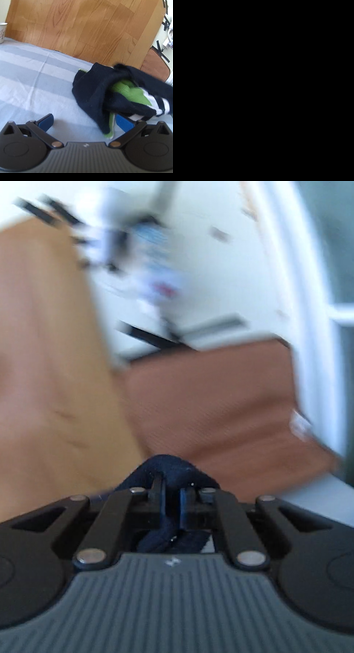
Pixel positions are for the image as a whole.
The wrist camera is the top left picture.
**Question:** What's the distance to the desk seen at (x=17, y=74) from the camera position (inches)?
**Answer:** I'd say 7.3 inches.

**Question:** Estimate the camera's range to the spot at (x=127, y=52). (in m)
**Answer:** 0.453 meters.

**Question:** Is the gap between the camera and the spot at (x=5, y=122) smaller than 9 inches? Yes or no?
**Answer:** Yes.

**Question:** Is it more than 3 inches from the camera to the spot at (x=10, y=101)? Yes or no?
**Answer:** Yes.

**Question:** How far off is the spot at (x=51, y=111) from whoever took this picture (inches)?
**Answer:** About 6.2 inches from the camera.

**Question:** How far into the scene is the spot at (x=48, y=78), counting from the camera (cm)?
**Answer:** The spot at (x=48, y=78) sits about 22.7 centimeters away.

